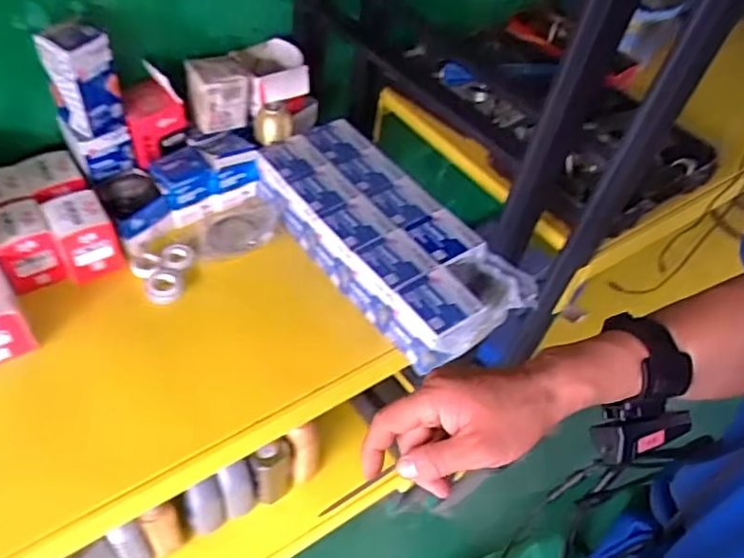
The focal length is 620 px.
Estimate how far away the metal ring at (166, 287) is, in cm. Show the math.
Opposite edges: (144, 286), (185, 286)
Physical size ≈ 5.7 cm
Size in the image = 185 - 144 = 41 px
Depth = focal length · physical size / size in the image = 620 · 5.7 / 41 = 86.2 cm
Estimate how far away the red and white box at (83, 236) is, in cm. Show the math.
Opposite edges: (66, 194), (101, 276)
Physical size ≈ 12.3 cm
Size in the image = √((101 - 66)² + (276 - 194)²) = 89 px
Depth = focal length · physical size / size in the image = 620 · 12.3 / 89 = 85.7 cm
